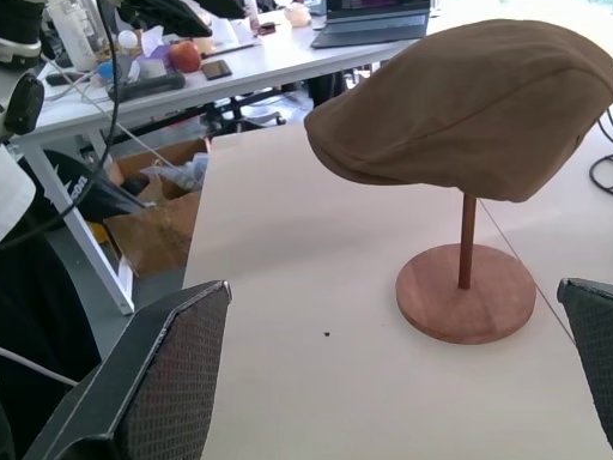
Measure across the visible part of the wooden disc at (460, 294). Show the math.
True size: about 13.7 cm
Opposite edges: (396, 294), (535, 294)
Size in the image = 535 - 396 = 139 px
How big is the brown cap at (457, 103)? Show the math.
True size: about 17.8 cm
Opposite edges: (349, 90), (596, 120)
Size in the image = sqrt((596 - 349)^2 + (120 - 90)^2) = 249 px
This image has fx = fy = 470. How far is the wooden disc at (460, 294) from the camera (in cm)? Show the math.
Depth = focal length * true size / size in the image = 470 * 13.7 / 139 = 46.3 cm
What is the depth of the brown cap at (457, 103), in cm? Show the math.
Depth = focal length * true size / size in the image = 470 * 17.8 / 249 = 33.6 cm
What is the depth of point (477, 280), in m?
0.493
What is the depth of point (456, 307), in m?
0.470
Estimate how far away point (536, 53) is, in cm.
30.4
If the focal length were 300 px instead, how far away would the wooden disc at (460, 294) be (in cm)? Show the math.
Depth = focal length * true size / size in the image = 300 * 13.7 / 139 = 29.6 cm
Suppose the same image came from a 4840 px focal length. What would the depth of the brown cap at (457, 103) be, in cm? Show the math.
Depth = focal length * true size / size in the image = 4840 * 17.8 / 249 = 346.0 cm
